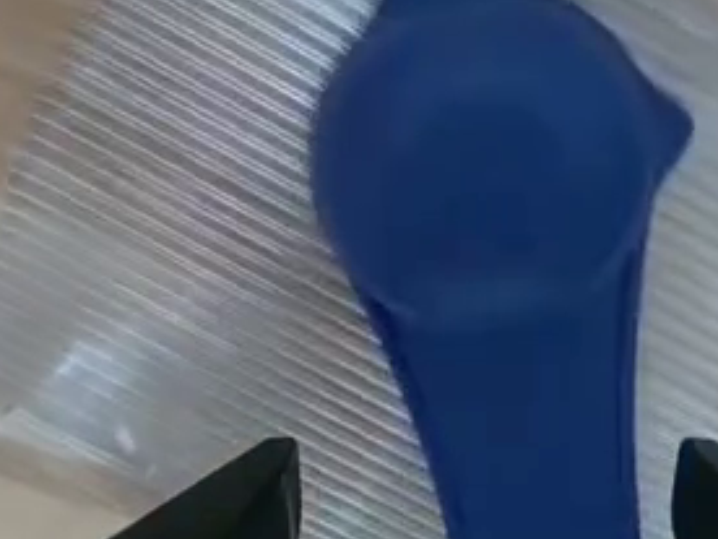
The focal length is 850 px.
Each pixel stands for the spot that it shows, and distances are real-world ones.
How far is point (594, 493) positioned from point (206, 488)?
0.06 metres

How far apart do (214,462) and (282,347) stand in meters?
0.03

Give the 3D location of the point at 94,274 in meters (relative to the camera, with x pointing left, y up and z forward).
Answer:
(0.046, -0.001, 0.151)

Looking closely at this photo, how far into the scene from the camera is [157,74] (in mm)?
140

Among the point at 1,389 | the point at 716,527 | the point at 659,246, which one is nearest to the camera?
the point at 716,527

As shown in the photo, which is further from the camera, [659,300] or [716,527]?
[659,300]

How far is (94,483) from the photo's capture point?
0.16 m

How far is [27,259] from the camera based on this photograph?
152 millimetres

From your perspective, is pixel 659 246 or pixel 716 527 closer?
pixel 716 527

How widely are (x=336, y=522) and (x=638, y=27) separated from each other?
0.10m

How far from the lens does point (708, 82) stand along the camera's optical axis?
129 millimetres

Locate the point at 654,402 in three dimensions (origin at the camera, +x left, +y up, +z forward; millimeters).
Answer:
(-52, -23, 144)

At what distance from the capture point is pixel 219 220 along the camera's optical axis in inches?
5.72

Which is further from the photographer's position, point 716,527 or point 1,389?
point 1,389

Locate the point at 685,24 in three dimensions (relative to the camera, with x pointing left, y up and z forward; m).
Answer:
(-0.049, 0.037, 0.127)

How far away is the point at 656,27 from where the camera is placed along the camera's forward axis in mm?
128

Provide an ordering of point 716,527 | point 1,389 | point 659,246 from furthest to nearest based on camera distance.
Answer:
1. point 1,389
2. point 659,246
3. point 716,527

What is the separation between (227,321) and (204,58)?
0.04m

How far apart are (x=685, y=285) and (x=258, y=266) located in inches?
2.82

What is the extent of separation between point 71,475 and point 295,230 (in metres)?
0.07

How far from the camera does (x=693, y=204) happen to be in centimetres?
13.4

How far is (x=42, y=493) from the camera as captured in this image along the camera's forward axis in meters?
0.17

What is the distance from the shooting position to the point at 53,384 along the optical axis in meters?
0.16
